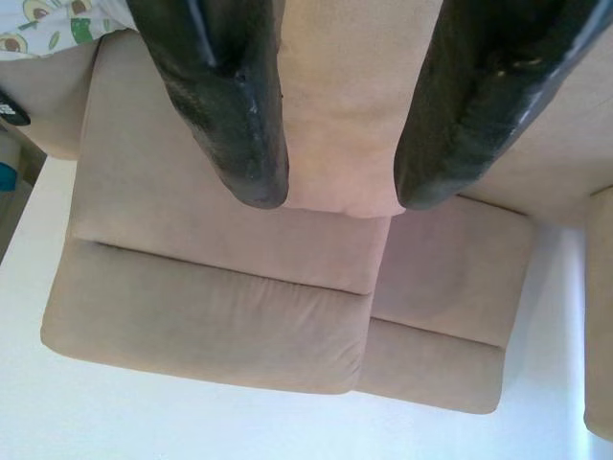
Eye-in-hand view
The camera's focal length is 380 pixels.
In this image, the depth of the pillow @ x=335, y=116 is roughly 0.486 metres.
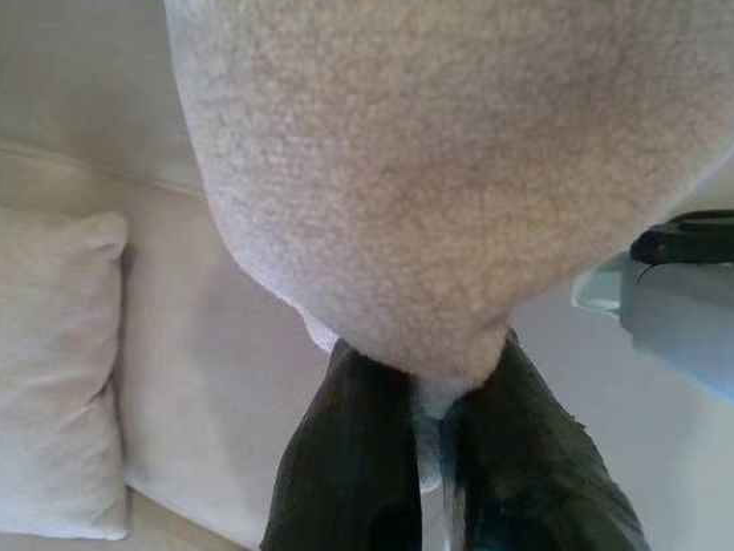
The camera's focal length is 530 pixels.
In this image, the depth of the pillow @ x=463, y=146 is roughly 0.055 metres.
